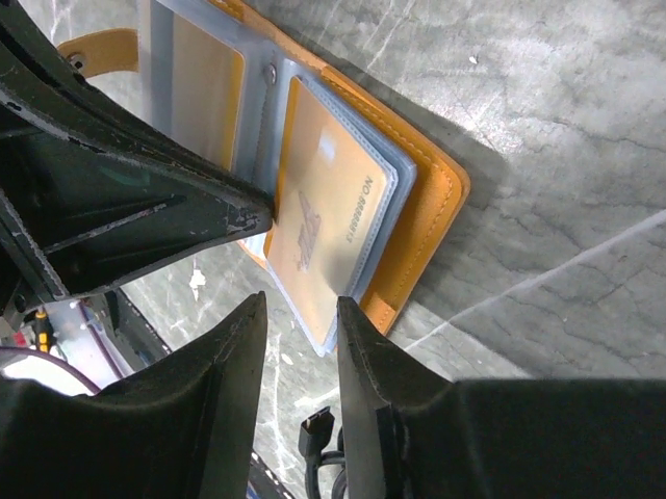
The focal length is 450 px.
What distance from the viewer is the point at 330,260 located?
15.5 cm

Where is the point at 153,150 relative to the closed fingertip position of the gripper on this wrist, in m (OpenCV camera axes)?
(-0.050, -0.052, 0.002)

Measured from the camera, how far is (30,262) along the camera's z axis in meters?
0.146

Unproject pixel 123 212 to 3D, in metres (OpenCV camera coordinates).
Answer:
(-0.075, -0.013, 0.158)

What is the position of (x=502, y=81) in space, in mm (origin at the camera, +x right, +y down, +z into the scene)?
(39, -39, 106)

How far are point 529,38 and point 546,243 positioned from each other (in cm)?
4.8

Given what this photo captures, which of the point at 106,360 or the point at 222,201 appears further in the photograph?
the point at 106,360

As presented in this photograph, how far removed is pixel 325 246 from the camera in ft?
0.512

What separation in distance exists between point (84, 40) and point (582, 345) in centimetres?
21.8

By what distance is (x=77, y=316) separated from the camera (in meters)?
0.597

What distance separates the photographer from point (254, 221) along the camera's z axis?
0.177 m

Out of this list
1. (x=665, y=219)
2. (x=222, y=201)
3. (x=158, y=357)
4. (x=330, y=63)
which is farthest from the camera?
(x=158, y=357)

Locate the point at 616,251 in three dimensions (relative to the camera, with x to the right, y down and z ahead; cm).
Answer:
(6.4, 0.0, 10.4)

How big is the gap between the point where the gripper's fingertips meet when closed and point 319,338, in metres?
0.031

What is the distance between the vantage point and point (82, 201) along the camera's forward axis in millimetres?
153

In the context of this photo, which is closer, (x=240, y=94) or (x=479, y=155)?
(x=479, y=155)

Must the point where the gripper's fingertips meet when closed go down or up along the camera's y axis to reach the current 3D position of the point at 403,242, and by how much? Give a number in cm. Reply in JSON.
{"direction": "up", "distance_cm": 2.0}

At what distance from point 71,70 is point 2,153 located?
0.038 m

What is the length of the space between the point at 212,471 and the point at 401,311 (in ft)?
0.320

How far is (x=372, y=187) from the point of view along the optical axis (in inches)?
4.99

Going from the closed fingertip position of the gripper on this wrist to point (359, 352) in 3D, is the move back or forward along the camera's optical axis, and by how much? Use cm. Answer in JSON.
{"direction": "back", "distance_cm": 5.6}

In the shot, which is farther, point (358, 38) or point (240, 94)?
point (240, 94)

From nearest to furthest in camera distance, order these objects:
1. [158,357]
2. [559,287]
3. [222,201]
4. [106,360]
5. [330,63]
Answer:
[559,287] < [330,63] < [222,201] < [158,357] < [106,360]

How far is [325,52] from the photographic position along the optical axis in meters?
0.138

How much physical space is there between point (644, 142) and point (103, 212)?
158mm

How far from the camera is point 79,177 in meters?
0.147

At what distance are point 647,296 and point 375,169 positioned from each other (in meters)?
0.070
